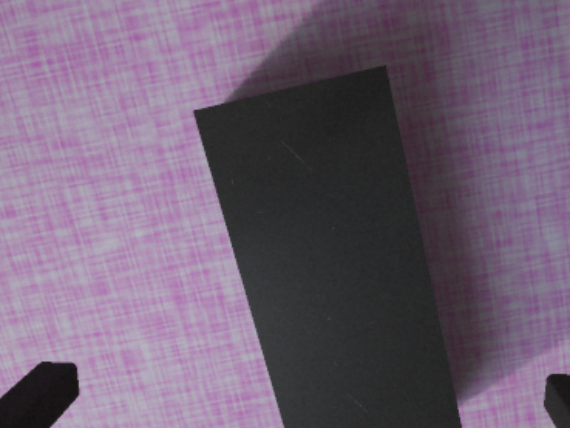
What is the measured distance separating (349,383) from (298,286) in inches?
1.38

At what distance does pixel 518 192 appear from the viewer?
176mm

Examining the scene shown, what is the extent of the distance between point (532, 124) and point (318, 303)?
0.306 ft

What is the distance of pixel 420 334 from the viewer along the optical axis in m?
0.158

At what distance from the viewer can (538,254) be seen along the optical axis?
18.1cm

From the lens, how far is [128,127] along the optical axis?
0.608 ft

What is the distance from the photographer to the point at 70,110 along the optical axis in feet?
0.611

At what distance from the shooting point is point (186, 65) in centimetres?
17.9

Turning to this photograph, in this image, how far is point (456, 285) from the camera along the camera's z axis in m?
0.186

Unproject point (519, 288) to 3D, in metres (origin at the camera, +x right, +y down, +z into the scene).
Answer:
(0.085, 0.027, 0.184)

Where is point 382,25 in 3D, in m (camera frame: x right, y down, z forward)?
(0.032, -0.061, 0.169)

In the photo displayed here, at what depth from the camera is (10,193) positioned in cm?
19.5
